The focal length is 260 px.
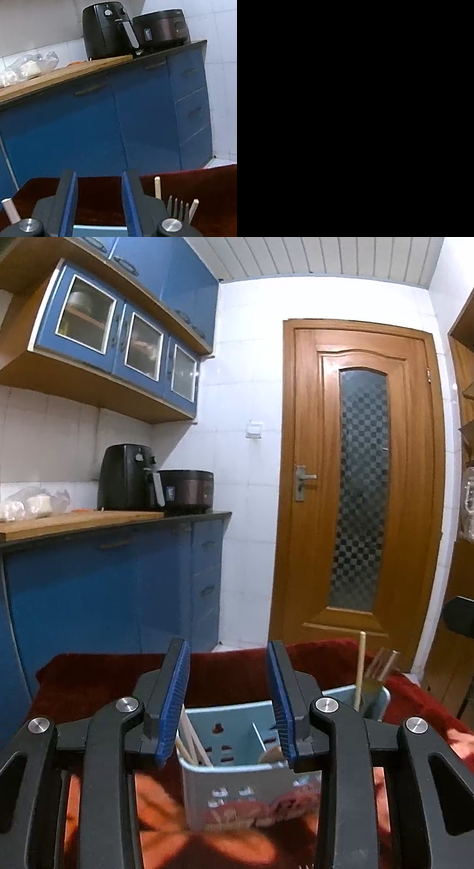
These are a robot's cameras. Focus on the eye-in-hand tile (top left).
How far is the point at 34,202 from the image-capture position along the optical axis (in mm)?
506

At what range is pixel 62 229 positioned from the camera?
0.254 feet

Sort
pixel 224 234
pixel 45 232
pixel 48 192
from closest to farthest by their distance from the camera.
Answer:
pixel 45 232 < pixel 224 234 < pixel 48 192

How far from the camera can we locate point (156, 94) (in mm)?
1178

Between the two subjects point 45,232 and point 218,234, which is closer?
point 45,232

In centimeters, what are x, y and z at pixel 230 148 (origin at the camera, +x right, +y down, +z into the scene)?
(72.6, 19.7, 155.7)

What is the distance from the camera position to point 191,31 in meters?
1.466

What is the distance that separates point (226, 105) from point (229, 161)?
0.378 meters

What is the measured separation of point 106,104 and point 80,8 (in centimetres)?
77.7

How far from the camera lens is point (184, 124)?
1.370 m

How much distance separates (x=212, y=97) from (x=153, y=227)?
5.145 ft

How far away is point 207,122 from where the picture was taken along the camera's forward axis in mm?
1567

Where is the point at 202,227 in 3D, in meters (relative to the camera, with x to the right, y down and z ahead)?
(0.126, 0.162, 0.346)

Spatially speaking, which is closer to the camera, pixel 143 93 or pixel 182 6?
pixel 143 93

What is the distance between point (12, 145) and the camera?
72.9 centimetres

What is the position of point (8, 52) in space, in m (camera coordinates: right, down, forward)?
(-0.544, -0.327, 1.164)

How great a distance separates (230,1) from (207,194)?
3.941 ft

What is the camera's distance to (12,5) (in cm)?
114.5

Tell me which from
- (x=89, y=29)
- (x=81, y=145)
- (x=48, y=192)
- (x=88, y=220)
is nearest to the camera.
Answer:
(x=88, y=220)

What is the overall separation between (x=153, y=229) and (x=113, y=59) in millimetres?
982

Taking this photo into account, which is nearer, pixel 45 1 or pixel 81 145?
pixel 81 145

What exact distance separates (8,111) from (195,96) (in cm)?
106.0

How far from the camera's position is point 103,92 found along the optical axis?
959 mm
